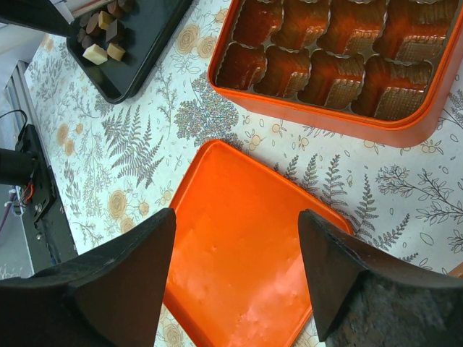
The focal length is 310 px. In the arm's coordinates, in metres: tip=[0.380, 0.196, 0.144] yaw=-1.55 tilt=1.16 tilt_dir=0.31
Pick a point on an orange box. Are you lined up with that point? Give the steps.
Orange box: at (410, 128)
Going straight down, the gripper lands at: (329, 225)
Error right in the image ≈ 0.071 m
Error up in the image ≈ 0.056 m
Image right, in the arm's axes = (cos(yaw), sin(yaw)) = (cos(-1.55), sin(-1.55)) = (0.021, -1.000)
Image up, in the arm's axes = (-sin(yaw), cos(yaw)) = (1.000, 0.021)
Move = error right * image right + error up * image up = 0.071 * (0.021, -1.000) + 0.056 * (1.000, 0.021) = (0.057, -0.070) m
Target = tip + move = (0.380, 0.196) + (0.057, -0.070) = (0.437, 0.126) m
Distance to move = sqrt(0.057^2 + (-0.070)^2) = 0.090 m
Lined up (within 0.02 m)? 0.090 >= 0.02, so no
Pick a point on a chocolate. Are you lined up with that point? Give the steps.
Chocolate: at (114, 35)
Going straight down, the gripper lands at: (329, 225)
Error right in the image ≈ -0.295 m
Error up in the image ≈ 0.283 m
Image right, in the arm's axes = (cos(yaw), sin(yaw)) = (cos(-1.55), sin(-1.55)) = (0.021, -1.000)
Image up, in the arm's axes = (-sin(yaw), cos(yaw)) = (1.000, 0.021)
Move = error right * image right + error up * image up = -0.295 * (0.021, -1.000) + 0.283 * (1.000, 0.021) = (0.277, 0.301) m
Target = tip + move = (0.380, 0.196) + (0.277, 0.301) = (0.657, 0.497) m
Distance to move = sqrt(0.277^2 + 0.301^2) = 0.409 m
Lined up (within 0.02 m)? 0.409 >= 0.02, so no
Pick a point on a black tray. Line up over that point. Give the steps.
Black tray: at (150, 22)
Going straight down, the gripper lands at: (329, 225)
Error right in the image ≈ -0.236 m
Error up in the image ≈ 0.291 m
Image right, in the arm's axes = (cos(yaw), sin(yaw)) = (cos(-1.55), sin(-1.55)) = (0.021, -1.000)
Image up, in the arm's axes = (-sin(yaw), cos(yaw)) = (1.000, 0.021)
Move = error right * image right + error up * image up = -0.236 * (0.021, -1.000) + 0.291 * (1.000, 0.021) = (0.286, 0.242) m
Target = tip + move = (0.380, 0.196) + (0.286, 0.242) = (0.666, 0.438) m
Distance to move = sqrt(0.286^2 + 0.242^2) = 0.375 m
Lined up to begin with (within 0.02 m)? 0.375 >= 0.02, so no
